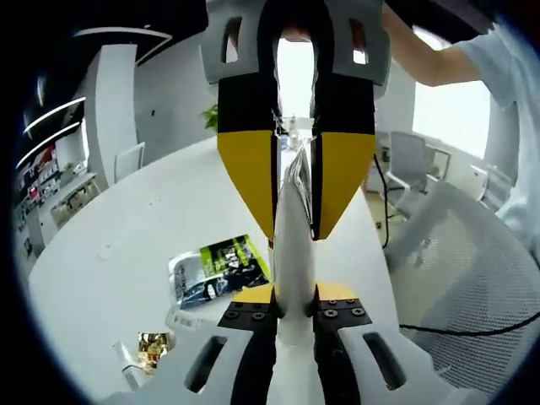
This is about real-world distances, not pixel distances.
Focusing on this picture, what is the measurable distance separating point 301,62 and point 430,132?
204.3 centimetres

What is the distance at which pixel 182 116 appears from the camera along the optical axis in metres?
2.032

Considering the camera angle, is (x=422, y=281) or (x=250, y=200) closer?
(x=250, y=200)

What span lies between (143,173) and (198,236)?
75.0cm

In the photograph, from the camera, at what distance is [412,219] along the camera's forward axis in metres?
0.244

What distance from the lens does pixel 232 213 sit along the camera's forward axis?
386 mm

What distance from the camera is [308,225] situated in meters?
0.072

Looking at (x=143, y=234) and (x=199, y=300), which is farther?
(x=143, y=234)

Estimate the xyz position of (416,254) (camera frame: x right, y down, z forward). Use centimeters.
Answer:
(20.3, 7.4, 22.3)

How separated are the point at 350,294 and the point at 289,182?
0.066 meters

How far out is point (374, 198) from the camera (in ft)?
6.378

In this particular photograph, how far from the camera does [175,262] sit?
0.830ft

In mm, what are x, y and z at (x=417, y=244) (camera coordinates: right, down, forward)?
(205, 58, 226)

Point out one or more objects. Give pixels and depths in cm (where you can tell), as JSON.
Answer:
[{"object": "white table", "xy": [102, 261]}, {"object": "thin silver sachet", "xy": [294, 263], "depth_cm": 7.0}, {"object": "green-black sachet", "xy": [215, 269], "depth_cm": 24.8}]

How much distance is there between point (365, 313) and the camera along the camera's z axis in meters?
0.065

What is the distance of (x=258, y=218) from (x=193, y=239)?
11.72 inches

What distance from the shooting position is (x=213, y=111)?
811mm

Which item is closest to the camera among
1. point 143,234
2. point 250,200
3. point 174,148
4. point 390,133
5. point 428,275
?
point 250,200
